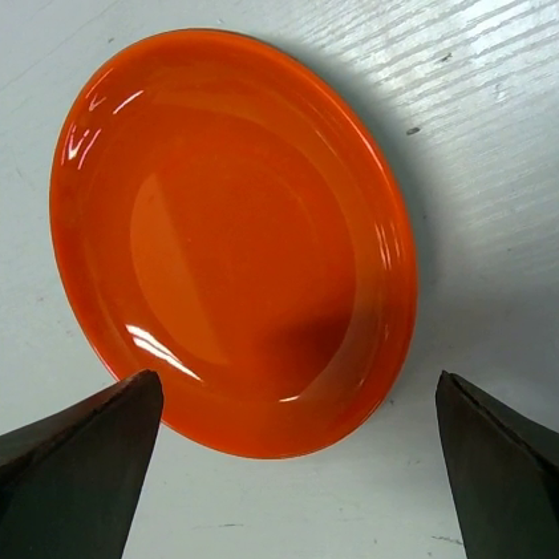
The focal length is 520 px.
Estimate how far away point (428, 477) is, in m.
0.208
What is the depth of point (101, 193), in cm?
20.3
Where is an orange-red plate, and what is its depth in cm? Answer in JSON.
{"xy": [233, 239], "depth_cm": 19.4}
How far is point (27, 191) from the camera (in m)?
0.235
